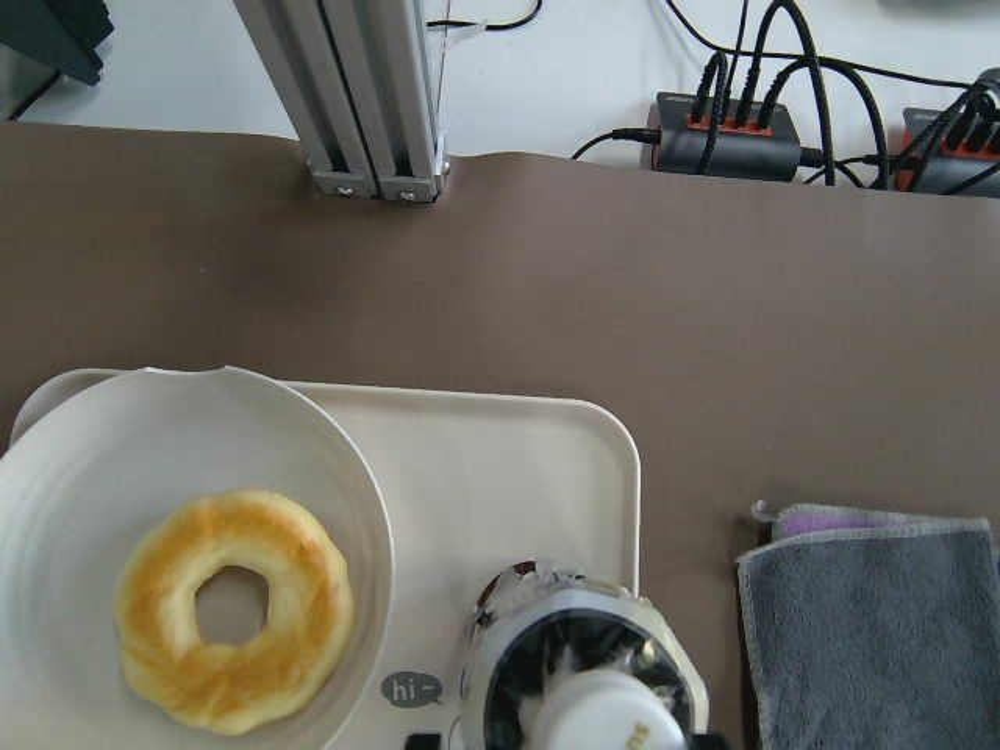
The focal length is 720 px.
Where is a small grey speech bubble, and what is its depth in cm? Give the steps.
Position in the image: (403, 688)
Edge pixels: (382, 689), (442, 689)
Apparent size = 442 − 382 = 60 px
Actual size ≈ 2.9 cm
Depth = focal length × actual size / apparent size = 720 × 2.9 / 60 = 34.8 cm
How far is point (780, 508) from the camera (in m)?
0.361
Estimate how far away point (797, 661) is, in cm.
33.9
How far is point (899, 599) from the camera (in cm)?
34.6
